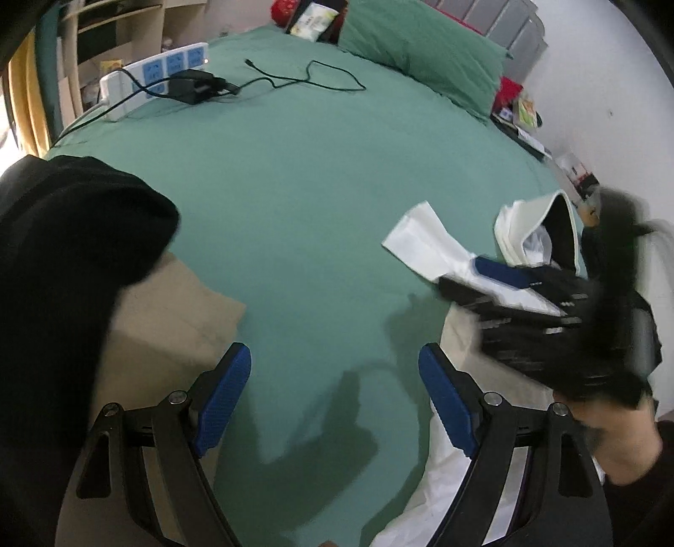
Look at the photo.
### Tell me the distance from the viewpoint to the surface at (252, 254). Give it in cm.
17.9

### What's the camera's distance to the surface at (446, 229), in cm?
27.0

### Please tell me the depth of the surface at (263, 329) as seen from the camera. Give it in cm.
15.6

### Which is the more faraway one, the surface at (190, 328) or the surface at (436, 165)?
surface at (436, 165)

